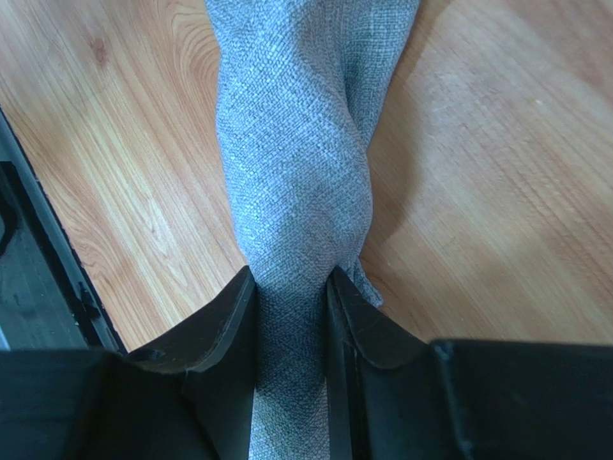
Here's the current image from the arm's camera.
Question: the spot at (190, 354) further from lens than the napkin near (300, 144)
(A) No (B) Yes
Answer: A

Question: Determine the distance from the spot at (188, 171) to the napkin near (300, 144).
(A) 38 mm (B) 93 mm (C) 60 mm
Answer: B

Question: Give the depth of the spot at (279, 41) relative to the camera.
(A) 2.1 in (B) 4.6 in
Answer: B

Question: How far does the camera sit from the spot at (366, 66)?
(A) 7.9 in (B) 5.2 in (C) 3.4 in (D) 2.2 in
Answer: B

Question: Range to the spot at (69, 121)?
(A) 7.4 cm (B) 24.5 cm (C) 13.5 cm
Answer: B

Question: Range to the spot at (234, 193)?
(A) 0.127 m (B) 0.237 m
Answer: A

